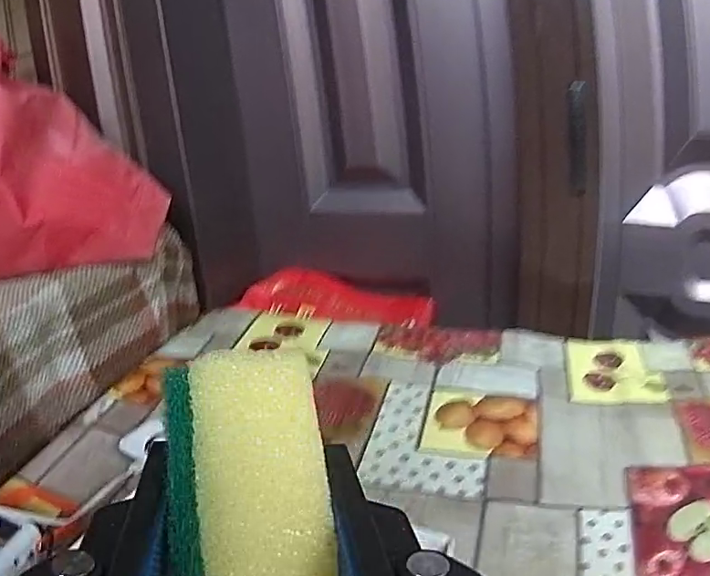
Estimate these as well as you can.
Measured from the camera, the closer of pixel column 59, row 325 and pixel column 129, row 5 is pixel column 59, row 325.
The camera sees pixel column 78, row 25 at a depth of 29.9 inches.
Between pixel column 567, row 323 and pixel column 89, row 369, the more distant from the lens is pixel column 567, row 323.
The distance between the lens and pixel column 104, row 330 is 26.9 inches.
The depth at pixel column 158, row 40 is 30.1 inches.
Measured point to point, pixel column 567, row 323 and pixel column 78, row 25 are 34.9 inches apart.
